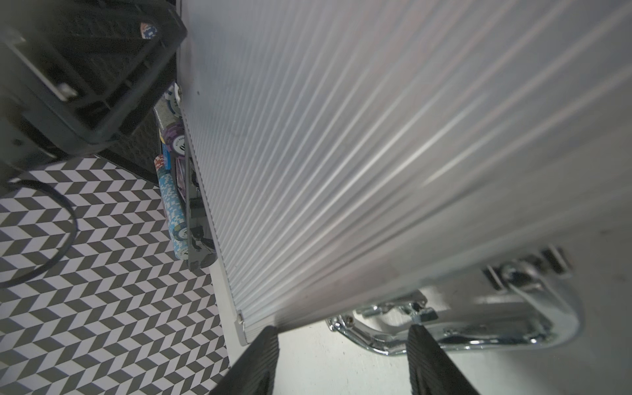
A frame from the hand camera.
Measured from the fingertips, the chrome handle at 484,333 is 0.065 metres away.
